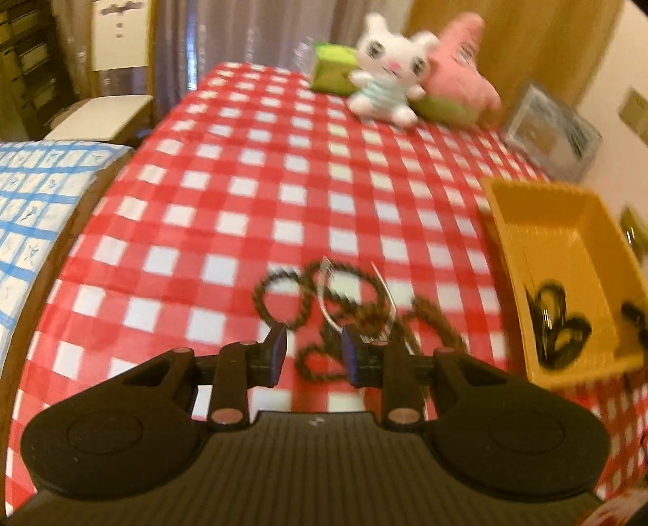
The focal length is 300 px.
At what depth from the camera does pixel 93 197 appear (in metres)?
0.624

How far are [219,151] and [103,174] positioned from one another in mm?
562

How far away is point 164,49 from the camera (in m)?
1.097

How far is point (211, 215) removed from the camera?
10.84 inches

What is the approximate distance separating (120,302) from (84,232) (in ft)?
0.317

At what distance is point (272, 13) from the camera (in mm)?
1016

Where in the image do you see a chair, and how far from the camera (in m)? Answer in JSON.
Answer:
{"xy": [101, 113], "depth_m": 0.903}

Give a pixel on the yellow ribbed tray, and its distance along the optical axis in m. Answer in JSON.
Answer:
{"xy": [567, 227], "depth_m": 0.331}

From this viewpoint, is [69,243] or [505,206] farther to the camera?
[69,243]

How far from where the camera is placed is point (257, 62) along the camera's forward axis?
1.216m

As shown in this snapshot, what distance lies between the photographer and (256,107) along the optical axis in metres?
0.417

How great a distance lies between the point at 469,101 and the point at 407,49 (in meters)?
0.157

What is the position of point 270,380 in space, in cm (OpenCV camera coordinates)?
(-1.5, 3.9, 9.0)

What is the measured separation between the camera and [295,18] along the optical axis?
104.1 centimetres

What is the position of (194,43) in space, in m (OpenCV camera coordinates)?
(-0.597, -1.042, 1.113)

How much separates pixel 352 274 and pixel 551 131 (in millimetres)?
589

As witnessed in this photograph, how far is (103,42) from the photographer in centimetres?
81.2

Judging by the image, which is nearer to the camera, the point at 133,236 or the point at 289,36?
the point at 133,236

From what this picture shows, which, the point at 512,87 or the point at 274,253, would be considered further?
the point at 512,87

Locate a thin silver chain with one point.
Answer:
[322,294]
